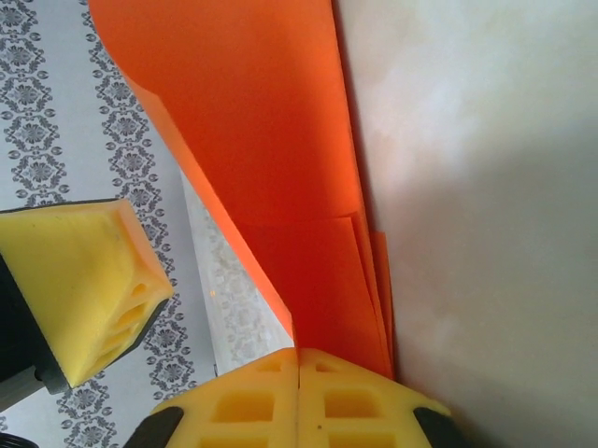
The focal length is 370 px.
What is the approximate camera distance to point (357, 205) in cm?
8.3

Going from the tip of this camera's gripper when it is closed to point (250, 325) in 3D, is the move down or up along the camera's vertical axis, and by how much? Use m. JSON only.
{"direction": "down", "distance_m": 0.027}

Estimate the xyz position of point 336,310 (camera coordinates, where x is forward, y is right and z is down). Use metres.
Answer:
(0.088, 0.009, 0.020)

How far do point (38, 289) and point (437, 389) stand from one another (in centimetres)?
10.0

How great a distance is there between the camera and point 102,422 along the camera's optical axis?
56.5 cm

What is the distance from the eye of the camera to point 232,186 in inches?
3.48

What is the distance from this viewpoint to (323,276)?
8.8 centimetres

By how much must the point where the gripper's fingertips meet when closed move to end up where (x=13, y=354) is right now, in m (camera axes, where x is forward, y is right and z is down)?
(0.017, -0.088, 0.003)

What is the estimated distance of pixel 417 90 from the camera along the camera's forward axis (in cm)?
6.3

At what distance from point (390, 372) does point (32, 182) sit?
2.064ft

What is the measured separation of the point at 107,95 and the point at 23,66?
11.5cm

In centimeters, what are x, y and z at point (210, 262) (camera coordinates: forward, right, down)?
(39.6, -9.5, 3.8)

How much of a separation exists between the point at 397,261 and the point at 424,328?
0.014m

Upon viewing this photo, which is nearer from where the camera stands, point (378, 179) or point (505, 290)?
point (505, 290)

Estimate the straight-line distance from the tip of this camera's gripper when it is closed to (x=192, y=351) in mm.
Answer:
577

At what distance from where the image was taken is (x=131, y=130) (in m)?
0.599

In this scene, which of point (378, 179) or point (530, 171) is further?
point (378, 179)

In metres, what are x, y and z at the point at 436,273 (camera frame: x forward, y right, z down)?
(0.066, 0.025, 0.008)

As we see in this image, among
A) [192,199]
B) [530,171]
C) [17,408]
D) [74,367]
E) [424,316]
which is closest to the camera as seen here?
[530,171]

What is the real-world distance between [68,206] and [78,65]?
615 mm

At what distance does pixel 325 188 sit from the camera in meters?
0.086

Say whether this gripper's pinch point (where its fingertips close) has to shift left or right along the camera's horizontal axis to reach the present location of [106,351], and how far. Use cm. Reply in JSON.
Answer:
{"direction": "left", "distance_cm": 5.4}

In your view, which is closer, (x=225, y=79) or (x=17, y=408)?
(x=225, y=79)

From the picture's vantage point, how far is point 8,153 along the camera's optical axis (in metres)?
0.531

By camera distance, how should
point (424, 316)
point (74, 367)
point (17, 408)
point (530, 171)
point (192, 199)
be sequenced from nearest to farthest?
point (530, 171)
point (424, 316)
point (74, 367)
point (192, 199)
point (17, 408)

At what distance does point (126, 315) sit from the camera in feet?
0.314
